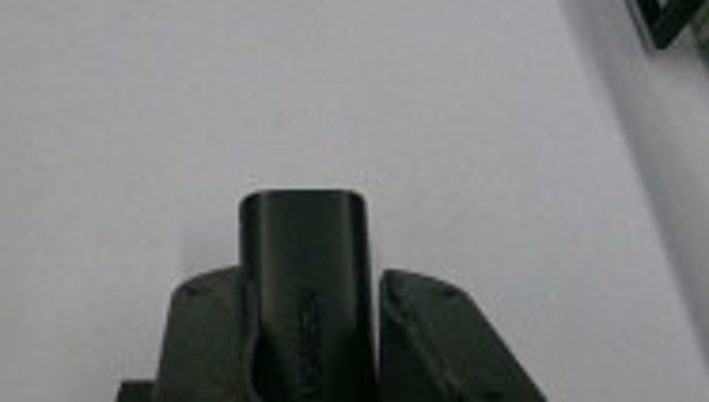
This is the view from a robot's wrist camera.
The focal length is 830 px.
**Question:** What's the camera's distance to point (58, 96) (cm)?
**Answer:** 15.3 cm

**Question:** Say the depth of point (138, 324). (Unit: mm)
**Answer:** 127 mm

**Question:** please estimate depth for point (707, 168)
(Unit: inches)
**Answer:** 6.3 in

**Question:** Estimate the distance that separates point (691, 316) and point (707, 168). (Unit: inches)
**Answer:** 1.3 in

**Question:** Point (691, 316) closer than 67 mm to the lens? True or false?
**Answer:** false

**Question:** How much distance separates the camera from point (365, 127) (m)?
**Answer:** 0.157 m

